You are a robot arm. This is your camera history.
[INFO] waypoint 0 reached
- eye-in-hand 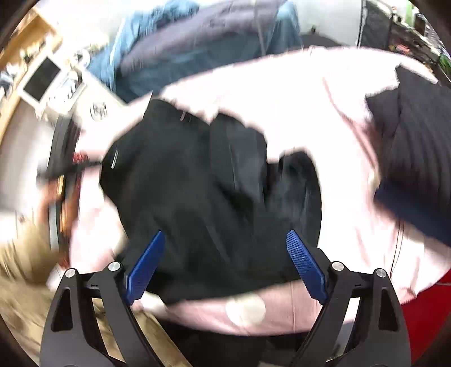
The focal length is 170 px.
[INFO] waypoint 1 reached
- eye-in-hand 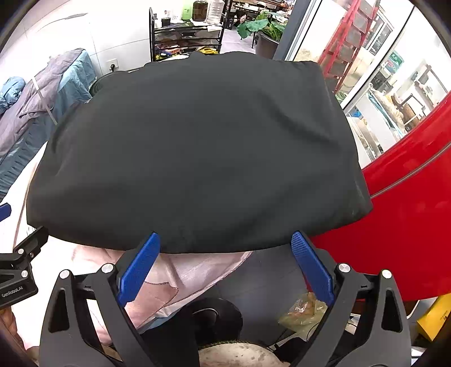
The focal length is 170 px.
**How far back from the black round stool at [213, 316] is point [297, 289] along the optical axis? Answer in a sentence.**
Point [297, 289] is 197 mm farther back.

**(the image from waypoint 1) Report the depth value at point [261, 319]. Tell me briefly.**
Estimated at 919 mm.

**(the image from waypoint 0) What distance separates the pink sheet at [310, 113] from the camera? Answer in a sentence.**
I'd estimate 345 mm.

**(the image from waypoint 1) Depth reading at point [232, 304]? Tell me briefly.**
Roughly 914 mm from the viewpoint.

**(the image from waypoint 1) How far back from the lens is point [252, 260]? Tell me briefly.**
Looks like 1092 mm.

